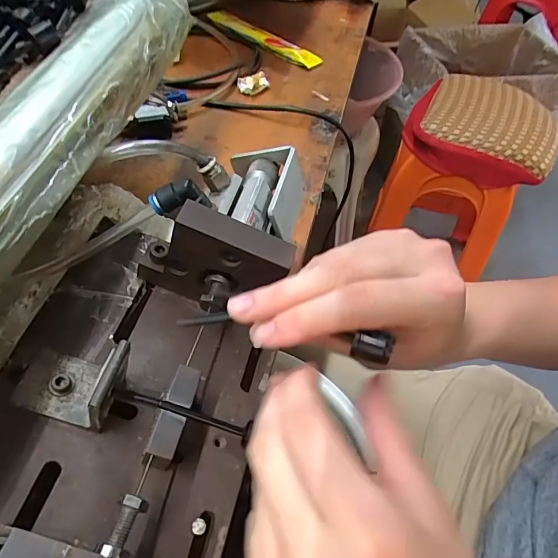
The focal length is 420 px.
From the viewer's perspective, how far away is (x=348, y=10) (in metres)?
0.756

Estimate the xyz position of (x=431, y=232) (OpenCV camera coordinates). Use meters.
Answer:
(0.600, -0.179, 1.688)

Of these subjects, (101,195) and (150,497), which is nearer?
(150,497)

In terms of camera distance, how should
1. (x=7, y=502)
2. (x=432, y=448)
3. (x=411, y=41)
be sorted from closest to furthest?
1. (x=7, y=502)
2. (x=432, y=448)
3. (x=411, y=41)

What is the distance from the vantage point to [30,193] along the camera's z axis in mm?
208

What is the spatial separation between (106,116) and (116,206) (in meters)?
0.089

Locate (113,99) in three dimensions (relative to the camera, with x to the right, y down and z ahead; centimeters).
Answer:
(-10.2, -10.9, 26.6)

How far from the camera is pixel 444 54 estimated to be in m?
1.491

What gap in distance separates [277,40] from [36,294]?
0.520 metres

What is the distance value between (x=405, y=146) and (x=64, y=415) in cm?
96.3

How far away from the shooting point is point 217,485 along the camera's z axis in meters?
0.234

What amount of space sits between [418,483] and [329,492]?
0.044 meters

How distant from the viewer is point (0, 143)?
8.12 inches

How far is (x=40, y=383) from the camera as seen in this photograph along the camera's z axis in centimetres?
22.6

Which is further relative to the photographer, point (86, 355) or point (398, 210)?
point (398, 210)

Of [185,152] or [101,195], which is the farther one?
[101,195]

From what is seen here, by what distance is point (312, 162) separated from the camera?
463mm

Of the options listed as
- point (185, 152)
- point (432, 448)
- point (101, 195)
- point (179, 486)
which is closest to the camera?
point (179, 486)

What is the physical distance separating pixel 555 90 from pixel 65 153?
139.7 centimetres

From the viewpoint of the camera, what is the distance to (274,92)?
1.805 ft

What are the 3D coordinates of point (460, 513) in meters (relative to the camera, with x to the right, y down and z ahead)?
(0.160, 0.207, 0.363)

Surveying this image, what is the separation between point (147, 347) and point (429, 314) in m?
0.171

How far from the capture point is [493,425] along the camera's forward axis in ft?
1.332
